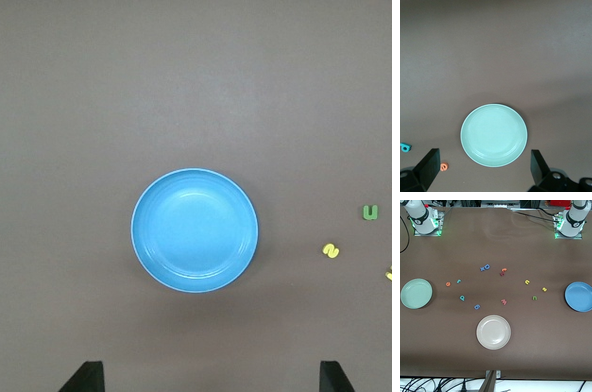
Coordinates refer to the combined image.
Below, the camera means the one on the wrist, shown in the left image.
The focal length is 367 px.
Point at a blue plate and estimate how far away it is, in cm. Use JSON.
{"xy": [194, 230], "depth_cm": 59.2}
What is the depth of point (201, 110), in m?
0.566
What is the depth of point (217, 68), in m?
0.556
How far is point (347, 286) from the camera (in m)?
0.622
